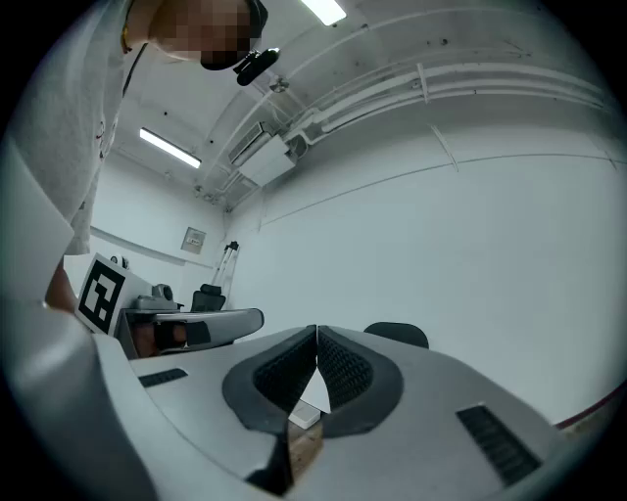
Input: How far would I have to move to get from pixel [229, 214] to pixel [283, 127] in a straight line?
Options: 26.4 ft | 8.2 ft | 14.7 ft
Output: 8.2 ft
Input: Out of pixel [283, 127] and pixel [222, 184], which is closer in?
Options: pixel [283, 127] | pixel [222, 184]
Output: pixel [283, 127]
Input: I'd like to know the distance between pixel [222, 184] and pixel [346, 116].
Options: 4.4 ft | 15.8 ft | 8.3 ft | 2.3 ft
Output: 8.3 ft
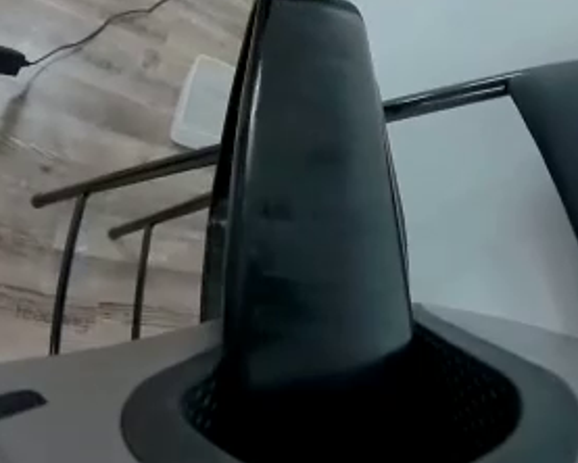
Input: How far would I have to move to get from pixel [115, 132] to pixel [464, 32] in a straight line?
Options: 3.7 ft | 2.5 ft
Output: 2.5 ft
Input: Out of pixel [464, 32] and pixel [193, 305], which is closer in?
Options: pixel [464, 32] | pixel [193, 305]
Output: pixel [464, 32]
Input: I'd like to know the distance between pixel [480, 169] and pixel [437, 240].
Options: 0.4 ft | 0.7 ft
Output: 0.4 ft
